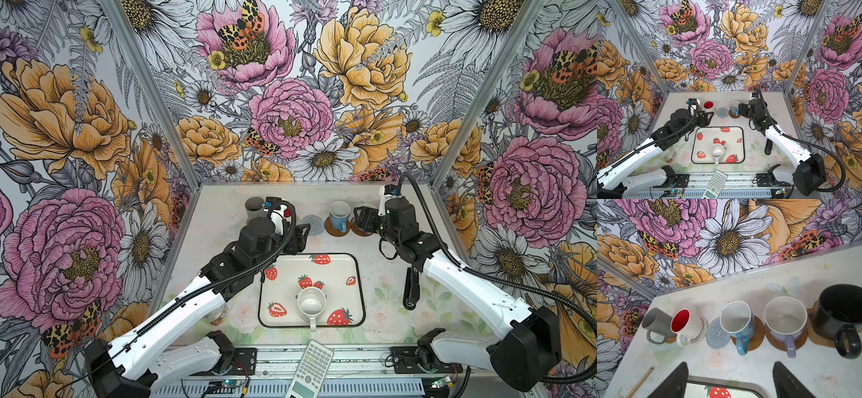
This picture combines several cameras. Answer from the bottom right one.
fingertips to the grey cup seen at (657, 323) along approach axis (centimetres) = 27.3
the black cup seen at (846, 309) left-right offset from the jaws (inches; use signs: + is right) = 10.5
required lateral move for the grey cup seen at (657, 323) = left
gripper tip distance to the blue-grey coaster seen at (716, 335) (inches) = 12.3
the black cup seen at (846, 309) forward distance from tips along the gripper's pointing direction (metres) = 0.156
